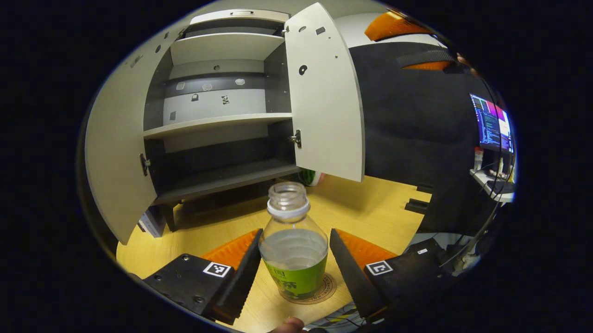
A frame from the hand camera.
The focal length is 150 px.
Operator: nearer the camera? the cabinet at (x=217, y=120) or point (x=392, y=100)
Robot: The cabinet at (x=217, y=120).
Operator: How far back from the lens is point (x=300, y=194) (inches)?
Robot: Roughly 4.4 inches.
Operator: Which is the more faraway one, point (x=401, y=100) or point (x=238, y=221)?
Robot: Point (x=401, y=100).
